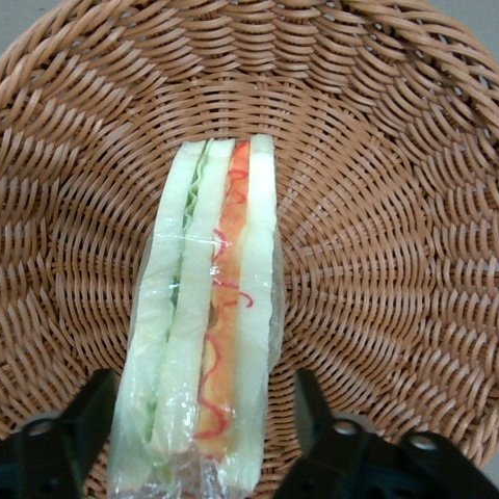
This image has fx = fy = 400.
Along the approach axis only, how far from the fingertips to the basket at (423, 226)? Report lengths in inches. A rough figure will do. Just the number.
3

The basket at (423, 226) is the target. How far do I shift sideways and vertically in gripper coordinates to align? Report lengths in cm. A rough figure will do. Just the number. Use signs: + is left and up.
[-11, 6]

